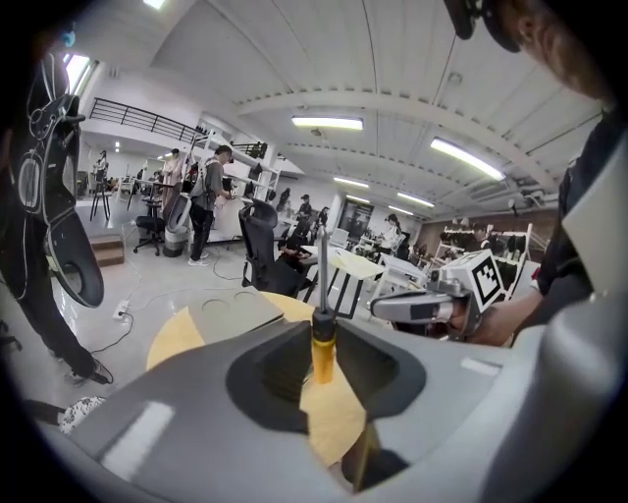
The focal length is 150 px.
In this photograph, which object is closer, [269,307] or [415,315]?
[415,315]

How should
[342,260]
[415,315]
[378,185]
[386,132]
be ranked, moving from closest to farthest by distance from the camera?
1. [415,315]
2. [342,260]
3. [386,132]
4. [378,185]

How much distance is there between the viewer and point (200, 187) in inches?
60.73

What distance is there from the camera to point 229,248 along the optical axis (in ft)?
9.084

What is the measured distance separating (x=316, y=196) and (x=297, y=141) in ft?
6.184

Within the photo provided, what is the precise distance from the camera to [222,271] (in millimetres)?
1945

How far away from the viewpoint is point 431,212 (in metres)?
4.880

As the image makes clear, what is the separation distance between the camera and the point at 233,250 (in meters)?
2.758

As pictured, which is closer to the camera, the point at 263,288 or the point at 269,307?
the point at 269,307

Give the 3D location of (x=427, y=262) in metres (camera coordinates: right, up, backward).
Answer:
(4.083, -0.466, -4.681)

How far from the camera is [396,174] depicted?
141.89 inches

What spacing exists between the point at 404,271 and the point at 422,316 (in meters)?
2.034

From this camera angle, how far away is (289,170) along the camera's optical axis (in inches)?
193.82

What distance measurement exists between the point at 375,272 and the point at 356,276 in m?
0.285

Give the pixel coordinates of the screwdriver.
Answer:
(322, 360)

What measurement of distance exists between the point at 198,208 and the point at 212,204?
0.633 ft

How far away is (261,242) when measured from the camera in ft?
3.215

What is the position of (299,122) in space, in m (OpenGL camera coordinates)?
(-0.265, 2.115, -1.998)
